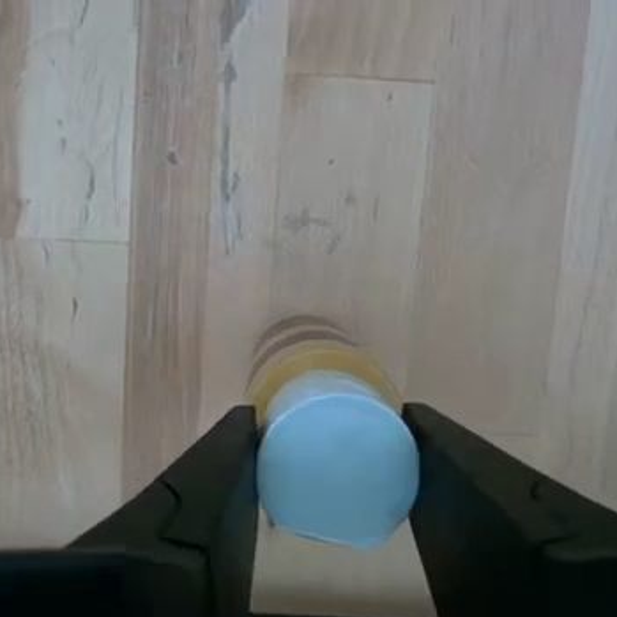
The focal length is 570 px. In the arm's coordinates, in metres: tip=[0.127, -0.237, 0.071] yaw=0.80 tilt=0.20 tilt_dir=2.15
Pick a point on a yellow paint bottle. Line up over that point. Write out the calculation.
Yellow paint bottle: at (340, 481)
Spot straight below the gripper: (324, 423)
Error right in the image ≈ 0.001 m
Error up in the image ≈ -0.005 m
Image right, in the arm's axes = (cos(yaw), sin(yaw)) = (cos(0.80), sin(0.80)) = (0.697, 0.717)
Image up, in the arm's axes = (-sin(yaw), cos(yaw)) = (-0.717, 0.697)
Move = error right · image right + error up · image up = 0.001 · (0.697, 0.717) + (-0.005) · (-0.717, 0.697) = (0.004, -0.003) m
Goal = tip + move = (0.127, -0.237) + (0.004, -0.003) = (0.131, -0.240) m
Length of the move = √(0.004² + (-0.003)²) = 0.005 m
Lined up already (within 0.02 m)? 0.005 < 0.02, so yes
